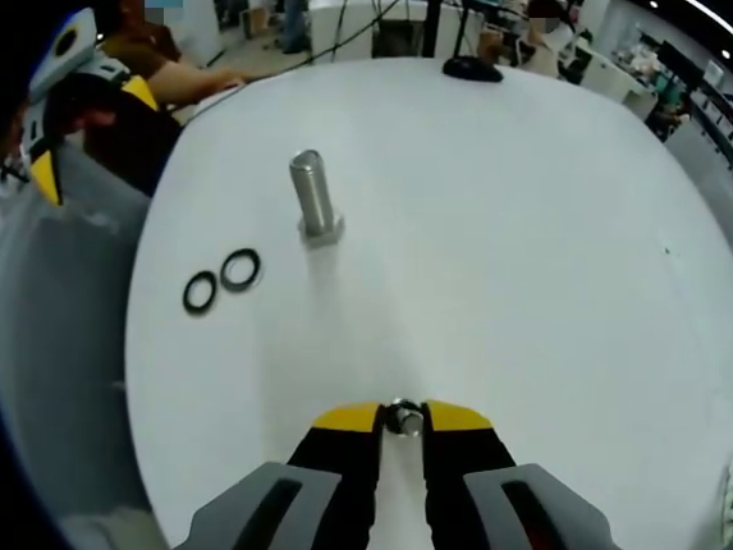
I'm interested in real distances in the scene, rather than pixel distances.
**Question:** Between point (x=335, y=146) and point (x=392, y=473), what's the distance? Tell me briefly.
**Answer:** Roughly 27cm.

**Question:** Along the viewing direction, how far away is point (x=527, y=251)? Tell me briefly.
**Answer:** 18cm or so.

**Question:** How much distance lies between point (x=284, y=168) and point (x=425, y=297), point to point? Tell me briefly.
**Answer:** Close to 17cm.

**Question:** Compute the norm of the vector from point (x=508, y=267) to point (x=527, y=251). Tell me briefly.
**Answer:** ~3cm

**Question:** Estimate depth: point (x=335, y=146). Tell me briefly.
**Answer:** Maybe 24cm.

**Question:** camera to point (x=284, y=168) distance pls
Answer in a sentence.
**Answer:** The camera is 23cm from point (x=284, y=168).

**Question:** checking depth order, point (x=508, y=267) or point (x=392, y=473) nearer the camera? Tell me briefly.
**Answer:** Should be point (x=392, y=473).

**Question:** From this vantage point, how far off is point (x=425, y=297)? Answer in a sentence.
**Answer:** It's 17cm away.

